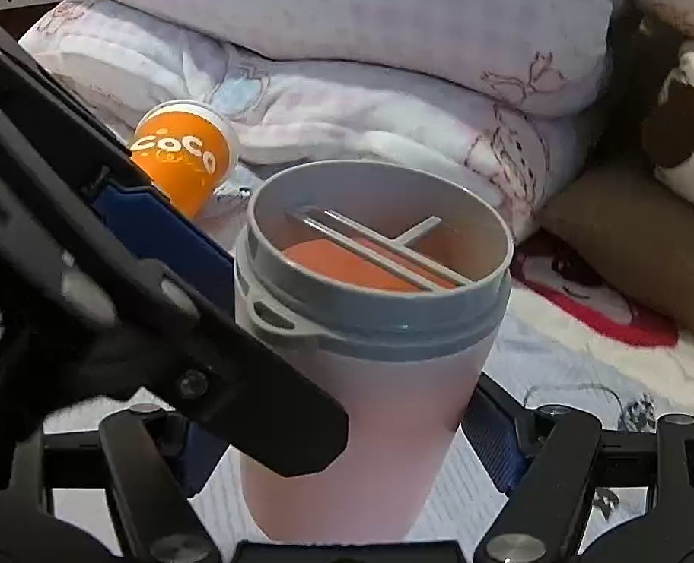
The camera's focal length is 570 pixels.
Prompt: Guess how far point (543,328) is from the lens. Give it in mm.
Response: 418 mm

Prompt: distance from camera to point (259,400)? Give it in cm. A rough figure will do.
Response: 9 cm

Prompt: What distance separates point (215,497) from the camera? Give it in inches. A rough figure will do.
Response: 9 in

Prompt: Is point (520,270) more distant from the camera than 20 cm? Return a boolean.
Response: true

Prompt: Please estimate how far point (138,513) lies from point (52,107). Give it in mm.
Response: 113 mm

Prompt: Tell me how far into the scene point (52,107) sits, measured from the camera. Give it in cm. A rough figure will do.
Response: 13 cm

